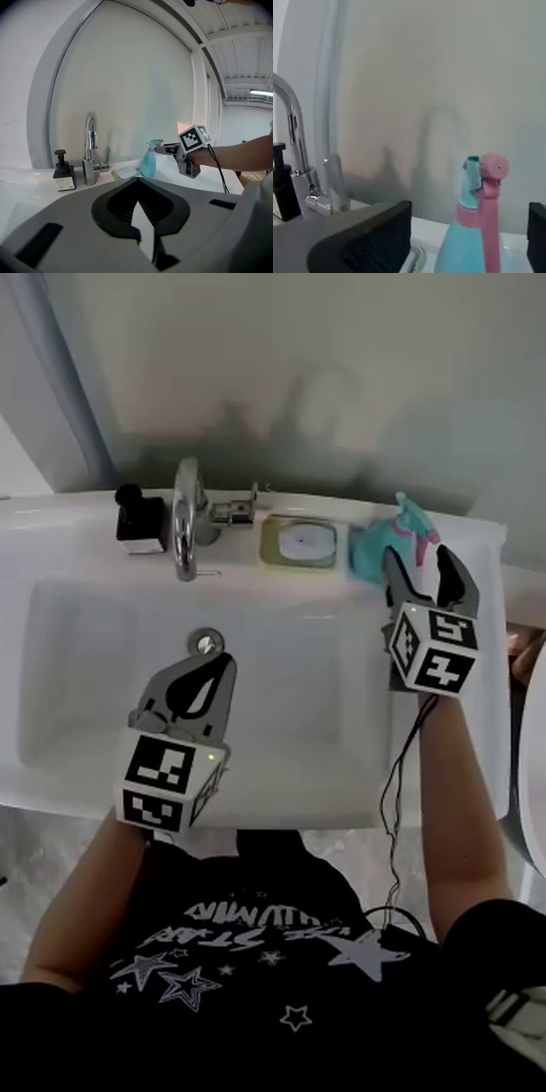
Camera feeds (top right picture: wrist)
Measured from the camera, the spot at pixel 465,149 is 14.2 inches away.
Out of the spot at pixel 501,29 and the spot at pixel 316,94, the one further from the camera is the spot at pixel 316,94.
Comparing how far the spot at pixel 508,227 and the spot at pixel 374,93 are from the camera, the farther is the spot at pixel 374,93.
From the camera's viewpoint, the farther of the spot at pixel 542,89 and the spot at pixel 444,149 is the spot at pixel 444,149.
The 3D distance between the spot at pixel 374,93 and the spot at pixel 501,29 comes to 13.2 inches.
